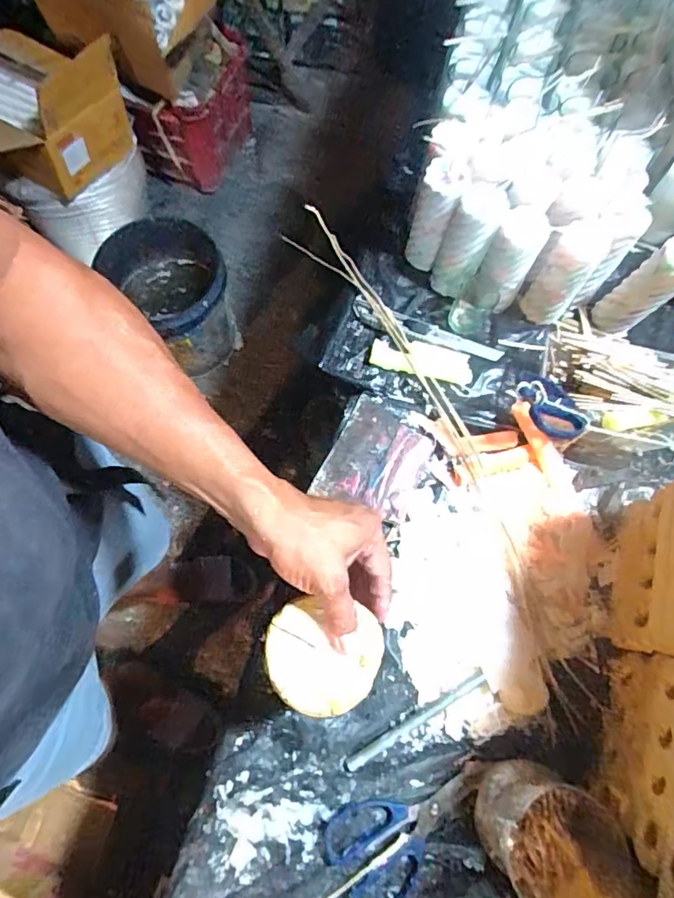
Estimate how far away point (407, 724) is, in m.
0.488
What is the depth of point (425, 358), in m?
0.620
